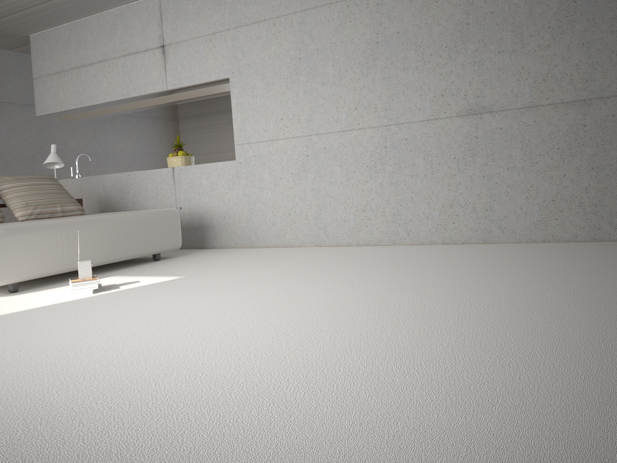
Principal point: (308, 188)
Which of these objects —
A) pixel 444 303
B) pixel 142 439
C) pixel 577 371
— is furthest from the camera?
pixel 444 303

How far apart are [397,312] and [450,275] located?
3.20 feet

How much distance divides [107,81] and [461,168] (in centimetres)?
474

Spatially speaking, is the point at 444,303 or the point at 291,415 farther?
the point at 444,303

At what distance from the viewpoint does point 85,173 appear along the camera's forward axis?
31.1 feet

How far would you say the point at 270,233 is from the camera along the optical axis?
5933mm

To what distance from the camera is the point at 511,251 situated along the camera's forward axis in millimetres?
4293

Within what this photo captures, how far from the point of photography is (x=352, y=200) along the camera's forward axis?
17.9ft

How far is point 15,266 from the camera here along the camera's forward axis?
4.07m

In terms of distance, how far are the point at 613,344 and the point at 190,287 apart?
269 centimetres

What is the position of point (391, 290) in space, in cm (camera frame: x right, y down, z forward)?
(49, 60, 313)

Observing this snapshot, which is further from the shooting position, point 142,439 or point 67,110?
point 67,110

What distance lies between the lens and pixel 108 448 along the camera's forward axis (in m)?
1.40

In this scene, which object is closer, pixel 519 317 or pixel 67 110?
pixel 519 317

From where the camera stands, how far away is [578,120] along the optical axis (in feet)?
14.7

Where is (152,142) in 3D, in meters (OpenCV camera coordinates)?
(-3.22, -0.96, 11.00)

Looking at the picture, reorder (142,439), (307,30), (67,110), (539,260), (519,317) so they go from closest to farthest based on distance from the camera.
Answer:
(142,439)
(519,317)
(539,260)
(307,30)
(67,110)

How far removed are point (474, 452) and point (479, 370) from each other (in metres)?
0.54

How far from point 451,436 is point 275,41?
5.06 m

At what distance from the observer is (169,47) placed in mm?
6505

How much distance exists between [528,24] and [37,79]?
6.58 meters

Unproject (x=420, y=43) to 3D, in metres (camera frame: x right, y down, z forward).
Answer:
(1.07, -1.39, 5.07)

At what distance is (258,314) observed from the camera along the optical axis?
277 cm
